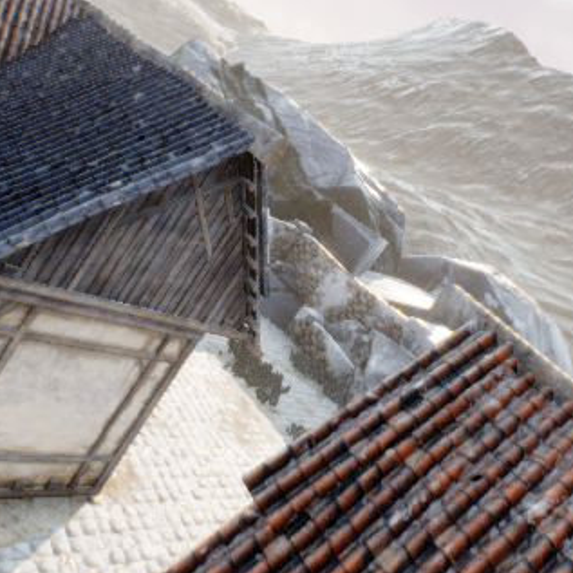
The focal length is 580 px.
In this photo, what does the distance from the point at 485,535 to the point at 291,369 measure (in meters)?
14.4

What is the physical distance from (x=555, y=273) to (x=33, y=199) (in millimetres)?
61536

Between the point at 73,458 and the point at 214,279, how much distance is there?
3.19 m

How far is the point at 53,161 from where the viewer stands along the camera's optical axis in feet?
24.4

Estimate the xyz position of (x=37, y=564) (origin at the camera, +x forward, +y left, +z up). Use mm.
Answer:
(8266, 3041, -3339)

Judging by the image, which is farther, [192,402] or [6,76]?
[192,402]

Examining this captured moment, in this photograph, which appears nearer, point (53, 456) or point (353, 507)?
point (353, 507)

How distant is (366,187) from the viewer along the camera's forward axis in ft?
89.7

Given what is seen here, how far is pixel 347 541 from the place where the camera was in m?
4.36

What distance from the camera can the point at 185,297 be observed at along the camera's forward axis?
8490 millimetres

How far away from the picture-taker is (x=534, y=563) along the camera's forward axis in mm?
4055

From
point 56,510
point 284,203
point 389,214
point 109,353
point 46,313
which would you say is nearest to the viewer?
point 46,313

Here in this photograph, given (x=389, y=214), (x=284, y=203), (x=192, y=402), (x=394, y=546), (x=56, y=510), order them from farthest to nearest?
(x=389, y=214) → (x=284, y=203) → (x=192, y=402) → (x=56, y=510) → (x=394, y=546)

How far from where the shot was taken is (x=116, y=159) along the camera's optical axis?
7.14m

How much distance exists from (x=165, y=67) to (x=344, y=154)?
19.2m

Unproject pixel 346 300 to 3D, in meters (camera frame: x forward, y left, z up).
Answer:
(20.64, -2.17, -0.37)

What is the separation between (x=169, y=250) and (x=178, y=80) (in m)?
2.63

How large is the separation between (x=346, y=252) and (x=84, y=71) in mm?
16040

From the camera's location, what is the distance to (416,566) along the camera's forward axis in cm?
421

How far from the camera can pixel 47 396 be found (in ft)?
27.0

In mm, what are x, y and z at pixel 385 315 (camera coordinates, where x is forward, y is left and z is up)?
(19539, -3389, -835)

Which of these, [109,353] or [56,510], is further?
[56,510]

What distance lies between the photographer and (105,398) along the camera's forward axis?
8.80 metres
